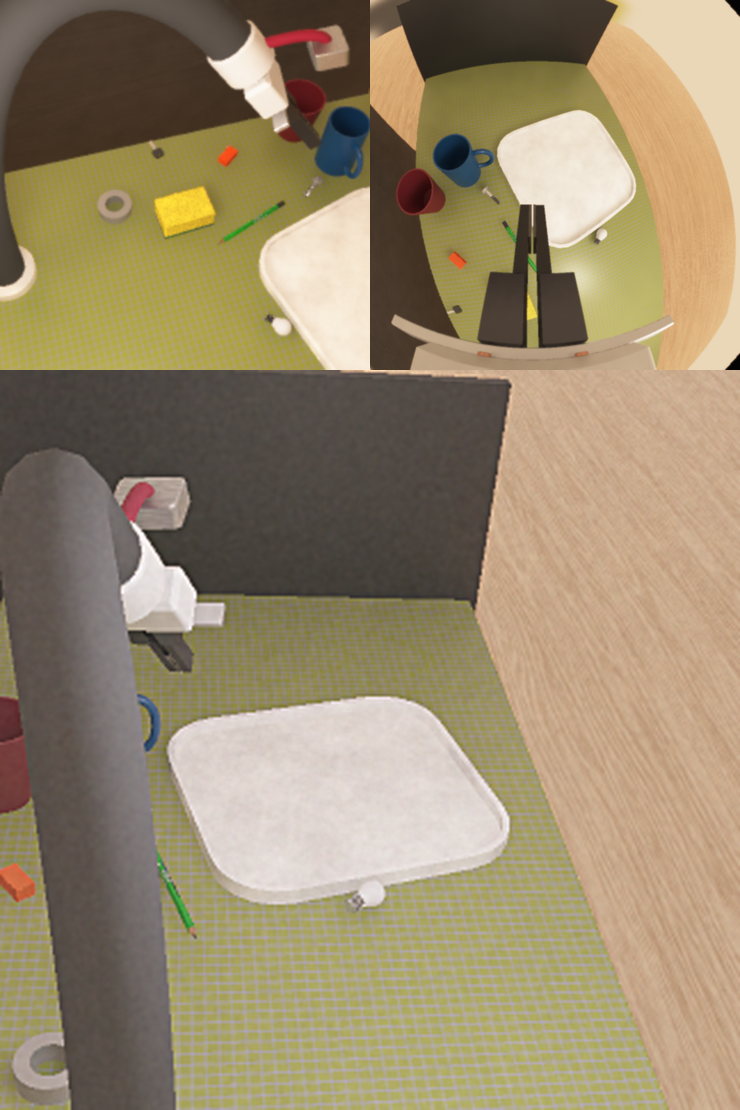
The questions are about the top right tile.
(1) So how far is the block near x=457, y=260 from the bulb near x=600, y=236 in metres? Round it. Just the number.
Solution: 0.32
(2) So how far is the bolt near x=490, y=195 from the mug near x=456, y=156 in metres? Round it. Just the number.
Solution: 0.12
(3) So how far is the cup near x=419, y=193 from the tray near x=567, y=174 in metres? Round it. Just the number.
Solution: 0.35
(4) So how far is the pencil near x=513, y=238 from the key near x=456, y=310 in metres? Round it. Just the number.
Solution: 0.23
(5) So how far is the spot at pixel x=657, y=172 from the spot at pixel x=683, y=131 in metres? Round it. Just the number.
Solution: 1.25
